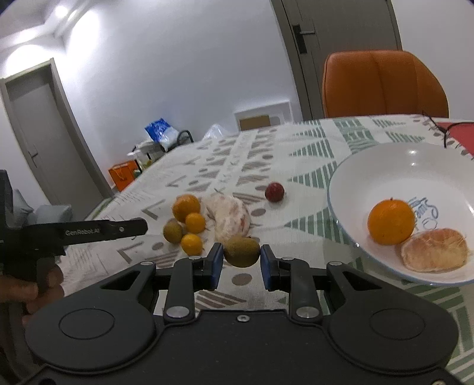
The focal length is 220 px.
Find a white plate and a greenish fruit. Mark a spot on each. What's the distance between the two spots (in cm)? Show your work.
White plate: at (430, 177), depth ≈ 19.8 cm
Greenish fruit: at (240, 251), depth ≈ 13.2 cm
Offset in the image plane ≈ 23.6 cm
Depth offset = 19.8 − 13.2 = 6.6 cm
Distance = √(offset in the image plane² + depth offset²) = √(23.6² + 6.6²) = 24.5 cm
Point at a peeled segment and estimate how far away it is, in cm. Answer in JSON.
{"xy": [229, 211], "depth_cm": 26.0}
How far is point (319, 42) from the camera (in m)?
1.242
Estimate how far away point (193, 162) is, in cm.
47.7
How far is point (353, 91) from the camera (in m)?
0.589
